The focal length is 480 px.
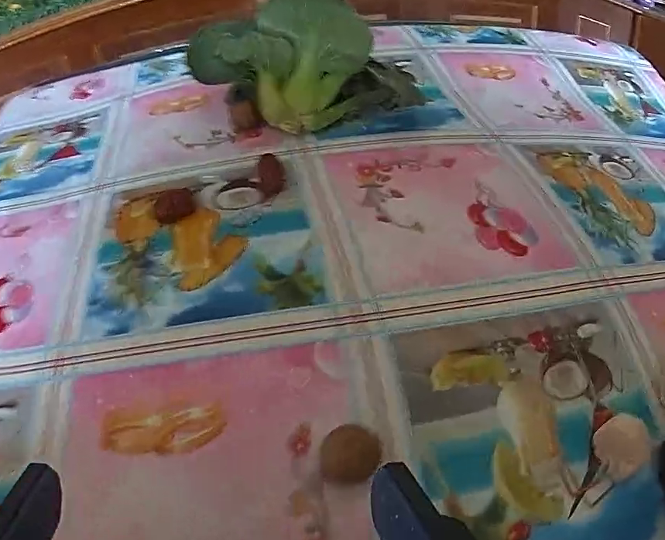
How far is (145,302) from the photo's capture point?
0.223 m

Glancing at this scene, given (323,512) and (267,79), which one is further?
(267,79)

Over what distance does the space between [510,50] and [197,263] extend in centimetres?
39.8

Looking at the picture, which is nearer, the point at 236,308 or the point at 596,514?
the point at 596,514

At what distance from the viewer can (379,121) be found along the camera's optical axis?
1.133 ft

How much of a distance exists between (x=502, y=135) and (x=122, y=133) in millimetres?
295

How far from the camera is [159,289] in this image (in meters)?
0.229

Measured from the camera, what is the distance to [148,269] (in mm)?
240

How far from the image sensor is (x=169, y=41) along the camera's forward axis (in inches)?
39.35

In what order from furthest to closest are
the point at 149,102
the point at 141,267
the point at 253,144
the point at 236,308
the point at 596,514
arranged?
the point at 149,102
the point at 253,144
the point at 141,267
the point at 236,308
the point at 596,514

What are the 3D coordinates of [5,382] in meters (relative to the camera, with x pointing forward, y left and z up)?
(0.188, 0.158, -0.052)

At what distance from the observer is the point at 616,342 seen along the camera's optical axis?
8.17 inches

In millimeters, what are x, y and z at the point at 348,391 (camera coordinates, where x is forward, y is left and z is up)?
(190, -7, -49)

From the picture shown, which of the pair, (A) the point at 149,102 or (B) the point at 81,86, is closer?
(A) the point at 149,102

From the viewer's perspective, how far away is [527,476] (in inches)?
6.45

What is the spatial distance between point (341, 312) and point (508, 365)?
8.0 cm

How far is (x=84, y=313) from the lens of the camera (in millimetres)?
218

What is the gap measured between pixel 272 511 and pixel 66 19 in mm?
1138

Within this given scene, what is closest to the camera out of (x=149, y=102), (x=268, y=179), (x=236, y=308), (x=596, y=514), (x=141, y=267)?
(x=596, y=514)

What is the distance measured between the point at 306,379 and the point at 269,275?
0.206 feet

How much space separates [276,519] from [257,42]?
277mm

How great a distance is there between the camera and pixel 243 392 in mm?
189

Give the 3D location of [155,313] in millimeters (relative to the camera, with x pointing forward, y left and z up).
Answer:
(218, 85, -20)
